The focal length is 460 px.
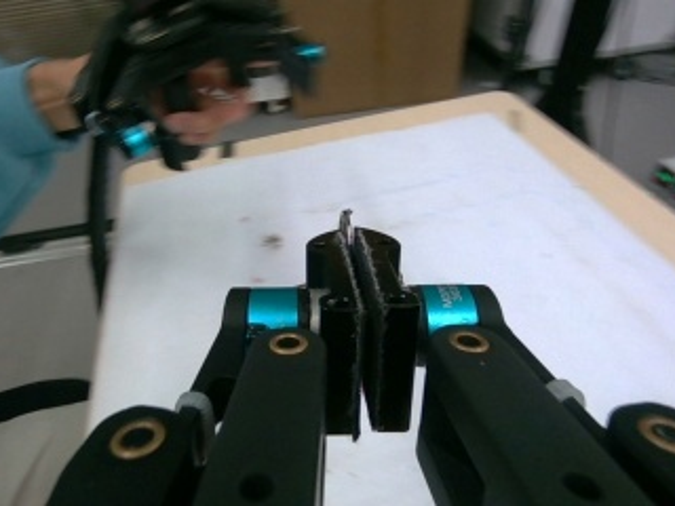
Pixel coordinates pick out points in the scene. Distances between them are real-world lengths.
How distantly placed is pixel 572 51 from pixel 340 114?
3.257ft

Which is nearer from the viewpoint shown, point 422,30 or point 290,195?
point 290,195

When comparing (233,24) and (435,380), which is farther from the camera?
(233,24)

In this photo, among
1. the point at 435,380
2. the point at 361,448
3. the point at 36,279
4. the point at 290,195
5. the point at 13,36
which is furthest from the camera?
the point at 13,36

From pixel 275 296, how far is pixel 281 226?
40.9 cm

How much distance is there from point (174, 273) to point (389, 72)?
69.89 inches

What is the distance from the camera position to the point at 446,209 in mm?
501

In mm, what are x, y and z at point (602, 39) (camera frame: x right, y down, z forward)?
(708, -575, 1282)

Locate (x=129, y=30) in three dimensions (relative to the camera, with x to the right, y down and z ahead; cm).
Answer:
(-12.3, -13.2, 26.1)

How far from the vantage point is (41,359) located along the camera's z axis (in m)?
1.240

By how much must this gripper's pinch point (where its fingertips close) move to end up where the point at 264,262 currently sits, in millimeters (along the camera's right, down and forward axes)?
(-73, 3, 343)

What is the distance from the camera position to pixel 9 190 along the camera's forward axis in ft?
1.131

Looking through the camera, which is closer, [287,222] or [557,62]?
[287,222]

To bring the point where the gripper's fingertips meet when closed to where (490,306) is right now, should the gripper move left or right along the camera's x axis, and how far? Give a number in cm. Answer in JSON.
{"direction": "right", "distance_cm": 2.8}

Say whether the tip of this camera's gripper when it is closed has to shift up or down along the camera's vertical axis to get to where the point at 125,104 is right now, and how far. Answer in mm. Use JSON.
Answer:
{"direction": "up", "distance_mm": 93}

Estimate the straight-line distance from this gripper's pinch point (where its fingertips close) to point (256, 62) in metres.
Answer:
0.211

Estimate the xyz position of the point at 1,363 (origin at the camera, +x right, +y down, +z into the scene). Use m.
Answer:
(-0.966, 0.319, 1.236)

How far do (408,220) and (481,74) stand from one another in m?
2.018

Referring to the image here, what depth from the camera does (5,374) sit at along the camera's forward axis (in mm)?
1212

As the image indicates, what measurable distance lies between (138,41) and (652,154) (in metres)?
1.981

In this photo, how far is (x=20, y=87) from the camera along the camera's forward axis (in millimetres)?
315

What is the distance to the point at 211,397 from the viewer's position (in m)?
0.074

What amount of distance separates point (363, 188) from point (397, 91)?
5.477 feet

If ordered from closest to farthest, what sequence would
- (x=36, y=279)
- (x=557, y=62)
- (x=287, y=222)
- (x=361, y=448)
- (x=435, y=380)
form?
(x=435, y=380), (x=361, y=448), (x=287, y=222), (x=557, y=62), (x=36, y=279)

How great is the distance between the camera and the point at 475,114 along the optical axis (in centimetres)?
64.9

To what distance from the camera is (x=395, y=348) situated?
8.2 centimetres

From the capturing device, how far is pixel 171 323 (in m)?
0.405
